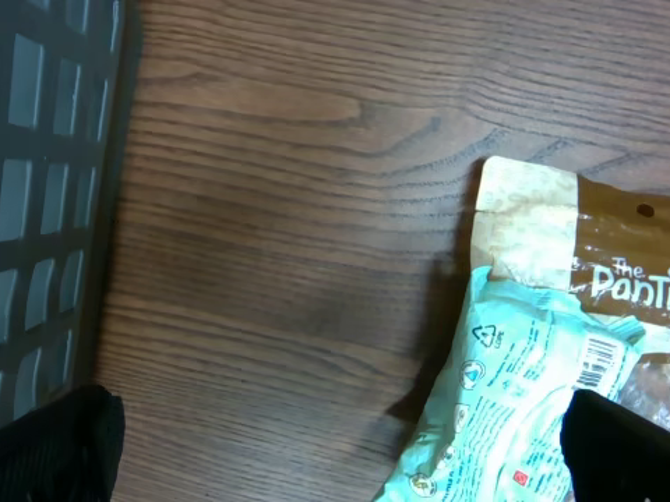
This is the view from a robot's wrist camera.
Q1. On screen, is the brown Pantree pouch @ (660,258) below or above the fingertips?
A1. above

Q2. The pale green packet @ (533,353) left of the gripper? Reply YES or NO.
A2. NO

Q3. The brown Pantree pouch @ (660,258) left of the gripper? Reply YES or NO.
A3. NO

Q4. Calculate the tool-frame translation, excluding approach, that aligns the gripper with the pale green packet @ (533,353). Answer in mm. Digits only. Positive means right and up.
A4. 81, -44

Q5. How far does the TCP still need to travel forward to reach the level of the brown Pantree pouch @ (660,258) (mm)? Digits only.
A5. 104

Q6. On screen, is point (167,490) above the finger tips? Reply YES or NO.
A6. NO

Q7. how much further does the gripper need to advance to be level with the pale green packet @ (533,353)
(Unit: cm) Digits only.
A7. 7.4

